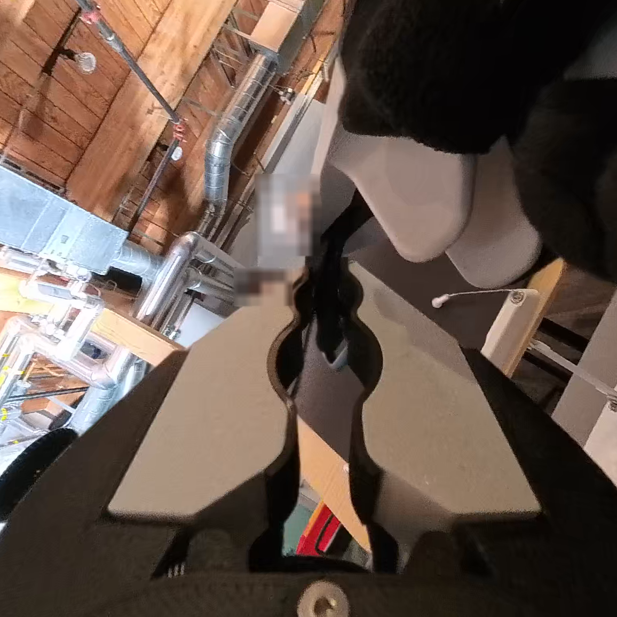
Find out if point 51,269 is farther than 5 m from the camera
no

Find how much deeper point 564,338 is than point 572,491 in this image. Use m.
Point 564,338 sits 1.84 m further back.

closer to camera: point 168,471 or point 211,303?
Point 168,471 is closer.

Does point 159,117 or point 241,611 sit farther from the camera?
I'd go with point 159,117.

